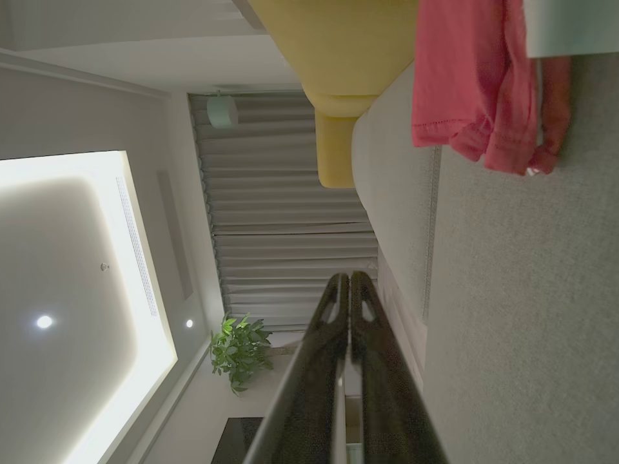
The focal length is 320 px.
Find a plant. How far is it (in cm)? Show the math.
Location: (240, 350)
Opposite edges: (216, 373), (264, 325)
Apparent span = √((264 − 216)² + (373 − 325)²) = 68 px
Actual span ≈ 76.1 cm
Depth = focal length × actual span ÷ apparent span = 320 × 76.1 ÷ 68 = 358.1 cm
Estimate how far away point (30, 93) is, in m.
1.843
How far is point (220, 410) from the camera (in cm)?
306.9
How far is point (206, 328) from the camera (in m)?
4.186
